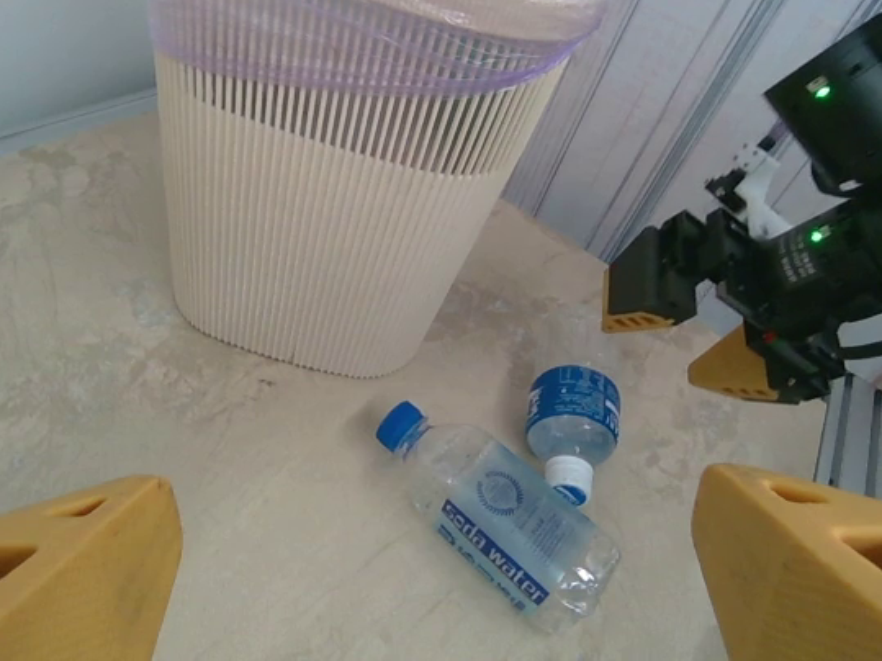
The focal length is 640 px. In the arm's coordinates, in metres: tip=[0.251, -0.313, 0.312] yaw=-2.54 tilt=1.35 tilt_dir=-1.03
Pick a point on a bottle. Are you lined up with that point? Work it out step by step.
Bottle: pixel (488, 504)
Going straight down, the gripper lands: below the picture
Error right in the picture ≈ 0.101 m
Error up in the picture ≈ 0.148 m
Picture right, in the arm's axes = (cos(yaw), sin(yaw)) = (cos(-2.54), sin(-2.54)) = (-0.824, -0.566)
Picture up, in the arm's axes = (-sin(yaw), cos(yaw)) = (0.566, -0.824)
Move = error right × picture right + error up × picture up = 0.101 × (-0.824, -0.566) + 0.148 × (0.566, -0.824) = (0.001, -0.179) m
New position = tip + move = (0.251, -0.313) + (0.001, -0.179) = (0.252, -0.492) m
Distance to move = √(0.001² + (-0.179)²) = 0.179 m
Lined up (within 0.02 m)? 0.179 ≥ 0.02, so no
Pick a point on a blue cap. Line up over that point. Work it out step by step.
Blue cap: pixel (405, 416)
Going straight down, the gripper lands: below the picture
Error right in the picture ≈ 0.052 m
Error up in the picture ≈ 0.208 m
Picture right, in the arm's axes = (cos(yaw), sin(yaw)) = (cos(-2.54), sin(-2.54)) = (-0.824, -0.566)
Picture up, in the arm's axes = (-sin(yaw), cos(yaw)) = (0.566, -0.824)
Move = error right × picture right + error up × picture up = 0.052 × (-0.824, -0.566) + 0.208 × (0.566, -0.824) = (0.075, -0.201) m
New position = tip + move = (0.251, -0.313) + (0.075, -0.201) = (0.326, -0.514) m
Distance to move = √(0.075² + (-0.201)²) = 0.215 m
Lined up before moving (within 0.02 m)? 0.215 ≥ 0.02, so no
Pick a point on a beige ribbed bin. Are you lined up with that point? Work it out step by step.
Beige ribbed bin: pixel (328, 206)
Going straight down, the gripper lands: below the picture
Error right in the picture ≈ -0.024 m
Error up in the picture ≈ 0.248 m
Picture right, in the arm's axes = (cos(yaw), sin(yaw)) = (cos(-2.54), sin(-2.54)) = (-0.824, -0.566)
Picture up, in the arm's axes = (-sin(yaw), cos(yaw)) = (0.566, -0.824)
Move = error right × picture right + error up × picture up = -0.024 × (-0.824, -0.566) + 0.248 × (0.566, -0.824) = (0.160, -0.191) m
New position = tip + move = (0.251, -0.313) + (0.160, -0.191) = (0.411, -0.504) m
Distance to move = √(0.160² + (-0.191)²) = 0.249 m
Lined up (within 0.02 m)? 0.249 ≥ 0.02, so no
